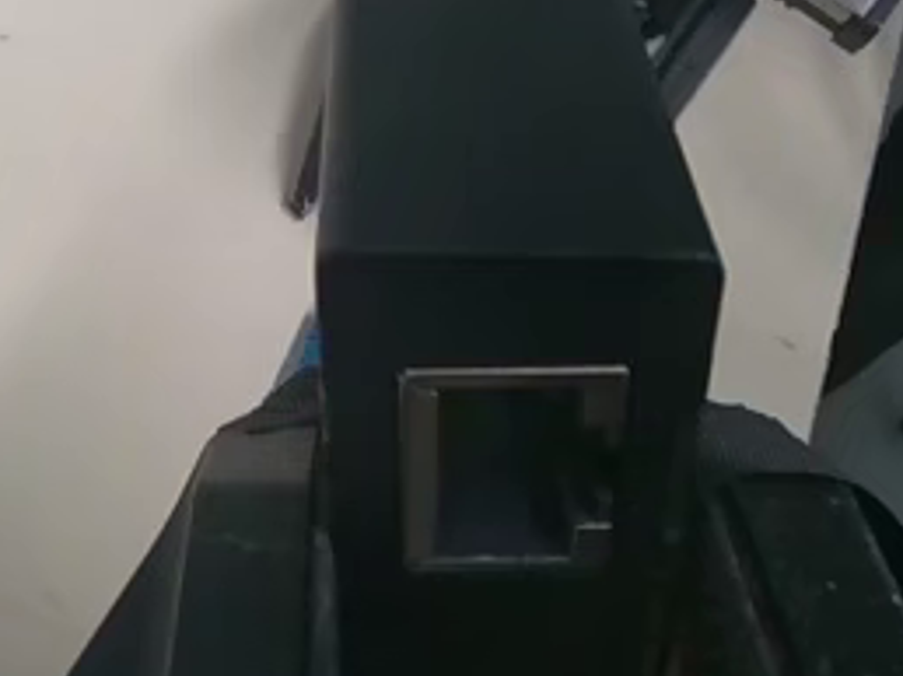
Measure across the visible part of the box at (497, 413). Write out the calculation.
True size ≈ 2.0 cm
Edge pixels: (322, 418), (700, 408)
Apparent size = √((700 - 322)² + (418 - 408)²) = 378 px
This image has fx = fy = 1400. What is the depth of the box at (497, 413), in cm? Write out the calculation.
Distance from the camera = focal length · true size / apparent size = 1400 · 2.0 / 378 = 7.4 cm
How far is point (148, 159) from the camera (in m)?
0.234
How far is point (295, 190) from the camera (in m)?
0.241
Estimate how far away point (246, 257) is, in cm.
23.0
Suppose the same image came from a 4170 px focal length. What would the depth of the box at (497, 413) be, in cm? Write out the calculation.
Distance from the camera = focal length · true size / apparent size = 4170 · 2.0 / 378 = 22.1 cm
